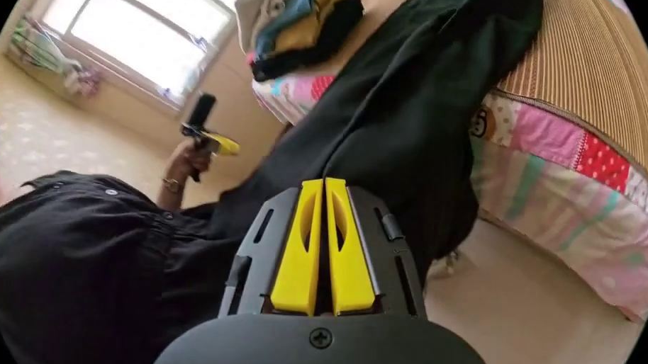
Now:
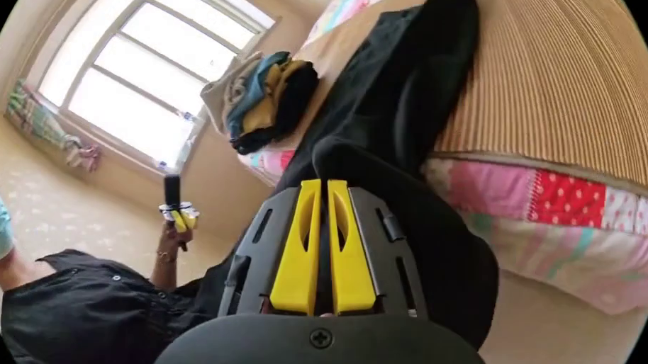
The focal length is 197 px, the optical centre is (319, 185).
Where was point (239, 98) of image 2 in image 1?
[278, 13]
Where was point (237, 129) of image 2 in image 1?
[269, 46]
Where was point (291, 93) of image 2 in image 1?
[335, 20]
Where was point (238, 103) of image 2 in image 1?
[277, 17]
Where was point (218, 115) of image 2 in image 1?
[248, 31]
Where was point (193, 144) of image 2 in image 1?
[202, 71]
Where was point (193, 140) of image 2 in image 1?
[203, 68]
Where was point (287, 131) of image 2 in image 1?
[322, 58]
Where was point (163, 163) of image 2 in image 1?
[167, 90]
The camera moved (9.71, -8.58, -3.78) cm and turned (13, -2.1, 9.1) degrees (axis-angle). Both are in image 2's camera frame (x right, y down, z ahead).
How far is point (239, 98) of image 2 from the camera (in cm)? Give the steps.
In image 1: (278, 13)
Lens distortion: too large to triangulate
Depth by eye ≈ 61.8 cm
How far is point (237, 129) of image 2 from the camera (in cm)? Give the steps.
In image 1: (269, 46)
Lens distortion: too large to triangulate
Depth by eye ≈ 66.0 cm
